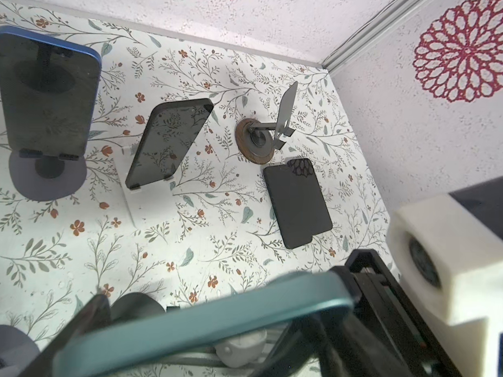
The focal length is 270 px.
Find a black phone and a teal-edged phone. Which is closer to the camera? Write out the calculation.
Black phone: pixel (297, 203), depth ≈ 53.6 cm
Teal-edged phone: pixel (198, 325), depth ≈ 5.6 cm
Comparison: 5.6 < 53.6
Closer: teal-edged phone
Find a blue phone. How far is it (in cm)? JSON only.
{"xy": [45, 97], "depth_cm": 23.4}
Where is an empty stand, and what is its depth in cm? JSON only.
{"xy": [259, 145], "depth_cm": 53.7}
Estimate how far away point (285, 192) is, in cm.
53.0
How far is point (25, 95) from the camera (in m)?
0.228
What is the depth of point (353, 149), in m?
0.733
